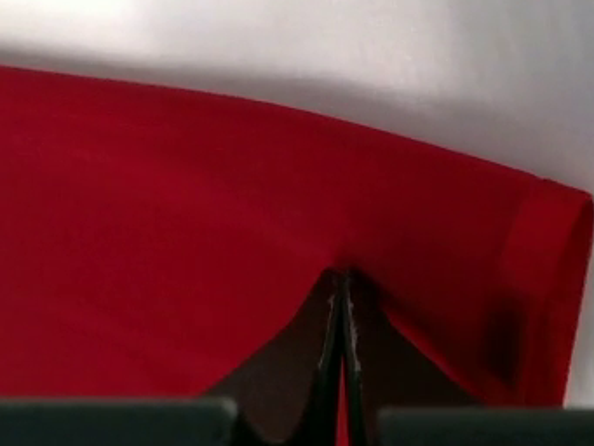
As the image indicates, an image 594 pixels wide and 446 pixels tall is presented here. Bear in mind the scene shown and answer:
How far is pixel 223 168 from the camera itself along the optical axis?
147 mm

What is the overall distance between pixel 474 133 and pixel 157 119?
7.0 cm

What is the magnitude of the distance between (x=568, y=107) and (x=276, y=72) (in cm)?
5.6

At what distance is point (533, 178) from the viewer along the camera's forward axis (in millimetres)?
115

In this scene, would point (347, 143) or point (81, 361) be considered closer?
point (347, 143)

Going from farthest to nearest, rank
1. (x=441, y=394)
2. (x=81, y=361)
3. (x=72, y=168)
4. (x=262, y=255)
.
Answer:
(x=81, y=361)
(x=72, y=168)
(x=262, y=255)
(x=441, y=394)

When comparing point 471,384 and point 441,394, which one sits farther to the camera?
point 471,384

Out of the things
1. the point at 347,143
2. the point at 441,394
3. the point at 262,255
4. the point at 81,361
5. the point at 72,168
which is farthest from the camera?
the point at 81,361

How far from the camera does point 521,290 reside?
12.2 centimetres

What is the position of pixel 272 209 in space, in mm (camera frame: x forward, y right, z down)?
(145, -5, -3)

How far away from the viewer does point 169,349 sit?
0.184 metres

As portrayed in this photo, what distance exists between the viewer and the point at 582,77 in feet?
0.344

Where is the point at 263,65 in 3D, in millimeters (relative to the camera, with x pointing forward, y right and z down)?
(135, -6, -31)

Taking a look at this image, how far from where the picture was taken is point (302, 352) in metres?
0.097

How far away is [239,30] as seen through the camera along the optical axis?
135 millimetres

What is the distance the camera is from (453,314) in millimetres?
131

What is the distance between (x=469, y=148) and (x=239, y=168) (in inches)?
1.94

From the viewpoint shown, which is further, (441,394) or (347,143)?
(347,143)

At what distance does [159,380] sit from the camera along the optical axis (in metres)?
0.192

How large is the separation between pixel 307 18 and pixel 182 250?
0.216 feet

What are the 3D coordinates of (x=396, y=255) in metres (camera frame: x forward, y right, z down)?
(0.133, 0.020, 0.006)

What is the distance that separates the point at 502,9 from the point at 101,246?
118 millimetres

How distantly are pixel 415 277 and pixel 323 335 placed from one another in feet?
0.115
